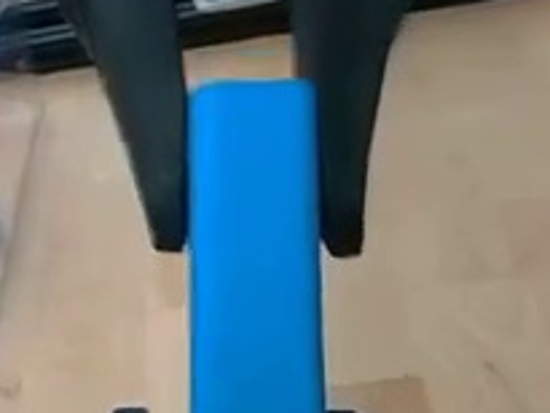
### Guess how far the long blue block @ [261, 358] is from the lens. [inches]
3.7 inches

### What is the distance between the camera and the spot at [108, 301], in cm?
34.1 centimetres

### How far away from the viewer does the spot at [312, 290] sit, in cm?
9.8 centimetres

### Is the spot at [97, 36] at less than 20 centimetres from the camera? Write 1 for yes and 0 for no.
1

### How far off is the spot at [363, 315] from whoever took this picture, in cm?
32.2 centimetres

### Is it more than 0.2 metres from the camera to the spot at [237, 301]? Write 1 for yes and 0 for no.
0

